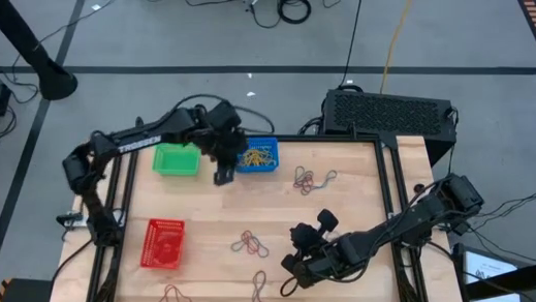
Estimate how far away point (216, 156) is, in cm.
85.9
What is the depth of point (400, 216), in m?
0.67
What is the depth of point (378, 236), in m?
0.69
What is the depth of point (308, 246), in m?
0.81
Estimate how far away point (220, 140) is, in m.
0.84
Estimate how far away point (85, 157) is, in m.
0.72
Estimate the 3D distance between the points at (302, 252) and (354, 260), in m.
0.18
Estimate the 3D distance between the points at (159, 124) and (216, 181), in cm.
20.9
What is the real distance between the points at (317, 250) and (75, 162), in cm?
58.3
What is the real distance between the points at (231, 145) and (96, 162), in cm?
31.8
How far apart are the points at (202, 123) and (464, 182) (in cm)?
57.2
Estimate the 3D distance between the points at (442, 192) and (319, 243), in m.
0.29
